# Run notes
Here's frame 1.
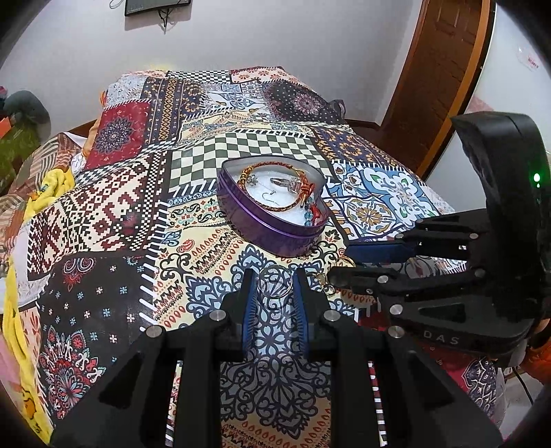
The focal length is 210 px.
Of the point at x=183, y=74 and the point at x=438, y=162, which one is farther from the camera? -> The point at x=438, y=162.
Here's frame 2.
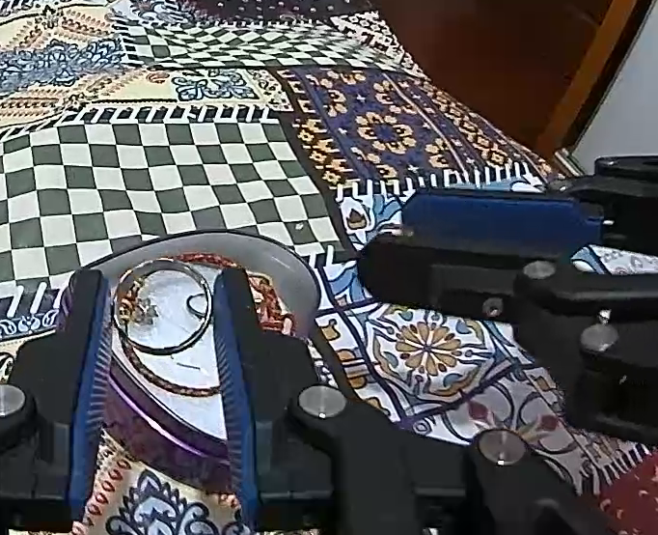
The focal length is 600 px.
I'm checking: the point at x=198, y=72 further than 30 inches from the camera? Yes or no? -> No.
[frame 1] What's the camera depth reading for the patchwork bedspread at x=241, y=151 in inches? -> About 10.0 inches.
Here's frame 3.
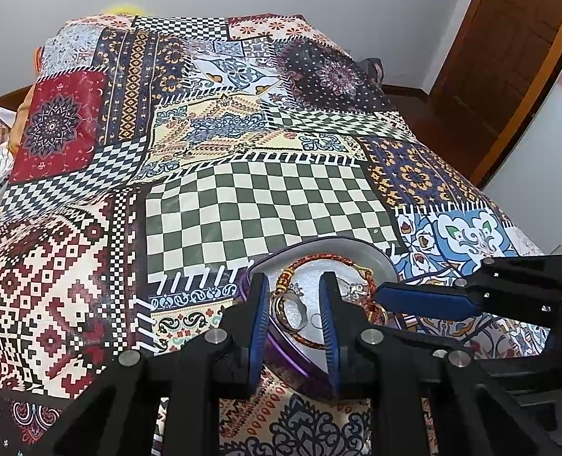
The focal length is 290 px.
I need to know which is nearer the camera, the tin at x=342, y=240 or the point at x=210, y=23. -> The tin at x=342, y=240.
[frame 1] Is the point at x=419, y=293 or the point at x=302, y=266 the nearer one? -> The point at x=419, y=293.
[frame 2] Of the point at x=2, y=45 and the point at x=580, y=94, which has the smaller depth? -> The point at x=2, y=45.
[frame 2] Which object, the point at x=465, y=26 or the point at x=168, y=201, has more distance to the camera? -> The point at x=465, y=26.
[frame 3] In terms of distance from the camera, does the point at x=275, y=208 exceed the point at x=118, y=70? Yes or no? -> No.
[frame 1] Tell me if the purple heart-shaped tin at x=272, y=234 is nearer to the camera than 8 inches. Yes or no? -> Yes.
